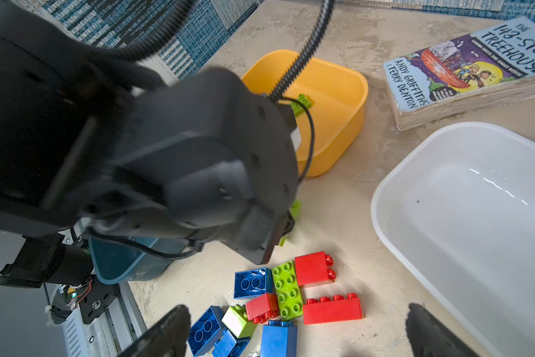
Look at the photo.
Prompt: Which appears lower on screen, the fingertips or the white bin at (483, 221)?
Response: The fingertips

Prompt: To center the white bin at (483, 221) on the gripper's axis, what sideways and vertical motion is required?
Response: Right: 21.1 centimetres, down: 5.2 centimetres

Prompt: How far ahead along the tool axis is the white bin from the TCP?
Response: About 15.6 centimetres

